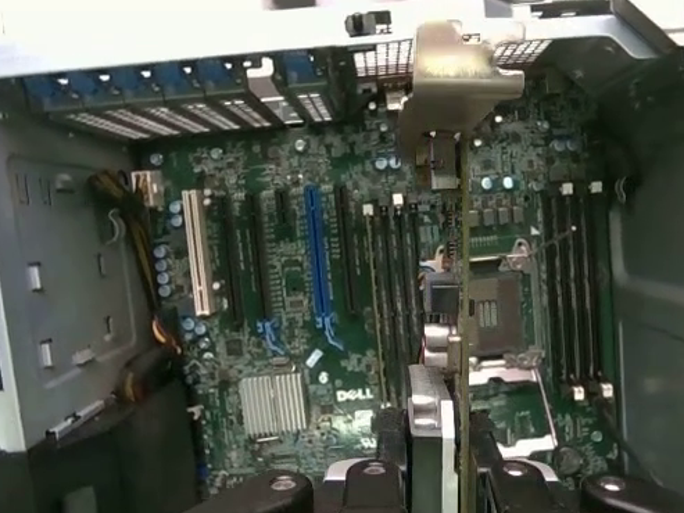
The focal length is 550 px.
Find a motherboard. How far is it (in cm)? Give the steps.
Pixel: (305, 251)
Edges: (177, 320), (608, 273)
Apparent size = √((608 - 177)² + (320 - 273)²) = 434 px
Real size ≈ 30.9 cm
Depth = focal length · real size / apparent size = 550 · 30.9 / 434 = 39.2 cm
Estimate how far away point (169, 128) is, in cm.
34.6
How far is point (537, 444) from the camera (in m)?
0.351
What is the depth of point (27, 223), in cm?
26.3
